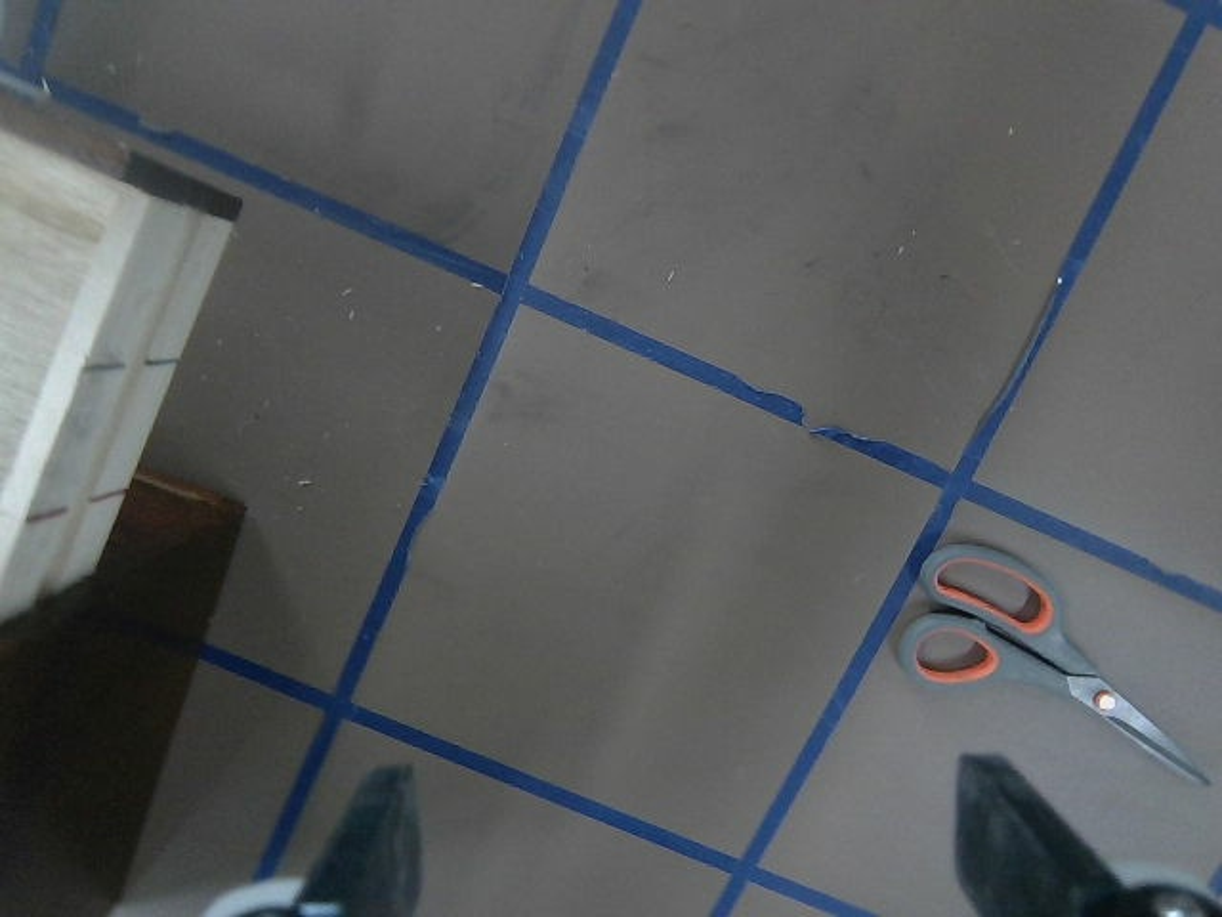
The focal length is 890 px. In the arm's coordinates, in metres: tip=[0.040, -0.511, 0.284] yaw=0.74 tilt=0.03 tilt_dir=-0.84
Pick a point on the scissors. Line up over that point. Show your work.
Scissors: at (1020, 644)
Spot straight below the gripper: (643, 497)
Error right in the image ≈ 0.192 m
Error up in the image ≈ -0.080 m
Image right, in the arm's axes = (cos(yaw), sin(yaw)) = (cos(0.74), sin(0.74)) = (0.738, 0.674)
Image up, in the arm's axes = (-sin(yaw), cos(yaw)) = (-0.674, 0.738)
Move = error right × image right + error up × image up = 0.192 × (0.738, 0.674) + (-0.080) × (-0.674, 0.738) = (0.196, 0.070) m
New position = tip + move = (0.040, -0.511) + (0.196, 0.070) = (0.236, -0.441) m
Distance to move = √(0.196² + 0.070²) = 0.208 m
Already lined up (within 0.02 m)? 0.208 ≥ 0.02, so no
